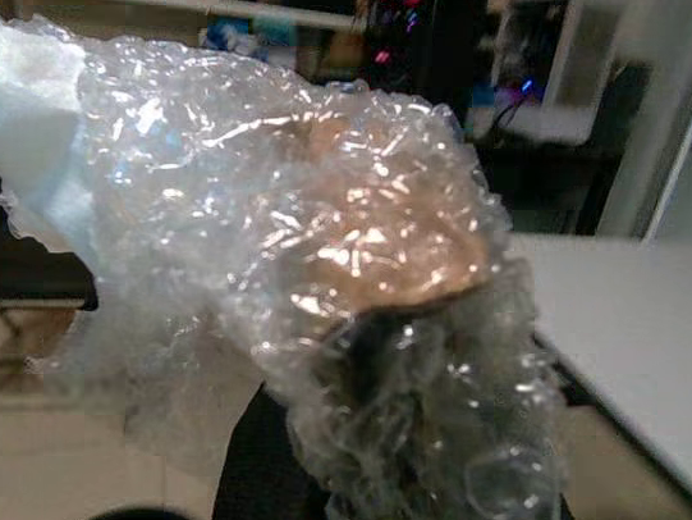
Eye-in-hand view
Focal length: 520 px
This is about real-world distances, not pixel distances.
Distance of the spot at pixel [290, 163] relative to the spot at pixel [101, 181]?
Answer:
Around 32 mm.
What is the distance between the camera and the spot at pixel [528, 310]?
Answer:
Approximately 73 mm.
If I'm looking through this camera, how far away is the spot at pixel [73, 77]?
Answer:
About 88 mm.
